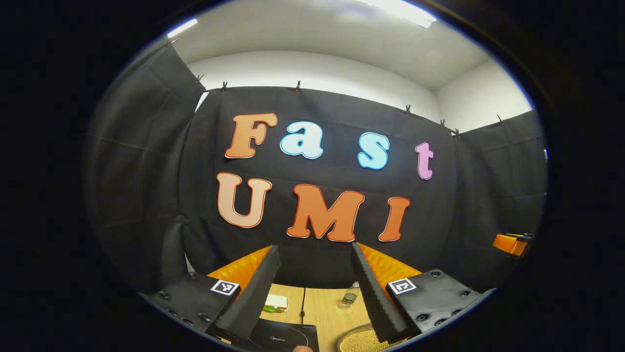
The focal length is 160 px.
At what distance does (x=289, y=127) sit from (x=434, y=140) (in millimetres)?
881

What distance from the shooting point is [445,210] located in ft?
2.056

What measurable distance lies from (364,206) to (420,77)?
1.477 metres

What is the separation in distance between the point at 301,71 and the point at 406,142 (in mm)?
901

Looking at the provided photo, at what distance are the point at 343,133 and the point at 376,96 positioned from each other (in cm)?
48.9

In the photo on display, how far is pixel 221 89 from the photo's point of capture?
0.820m

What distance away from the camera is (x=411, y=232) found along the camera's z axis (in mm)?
679

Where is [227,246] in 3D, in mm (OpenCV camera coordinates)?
(-527, 486, 767)

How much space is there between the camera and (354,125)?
81.8 centimetres

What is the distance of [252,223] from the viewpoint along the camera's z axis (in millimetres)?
776

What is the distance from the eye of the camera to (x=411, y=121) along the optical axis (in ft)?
2.494

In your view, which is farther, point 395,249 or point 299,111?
point 299,111

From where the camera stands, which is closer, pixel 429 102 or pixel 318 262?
pixel 318 262

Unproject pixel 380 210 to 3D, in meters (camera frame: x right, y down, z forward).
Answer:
(0.347, 0.196, 0.734)

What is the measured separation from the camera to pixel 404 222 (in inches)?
27.46

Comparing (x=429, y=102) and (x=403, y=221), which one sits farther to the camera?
(x=429, y=102)

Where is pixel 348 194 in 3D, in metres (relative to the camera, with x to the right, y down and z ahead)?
(0.178, 0.099, 0.761)

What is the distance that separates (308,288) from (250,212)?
57.9 cm

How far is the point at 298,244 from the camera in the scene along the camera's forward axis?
76.3 cm

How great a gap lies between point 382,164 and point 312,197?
41.6 cm

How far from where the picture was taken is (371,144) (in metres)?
0.777
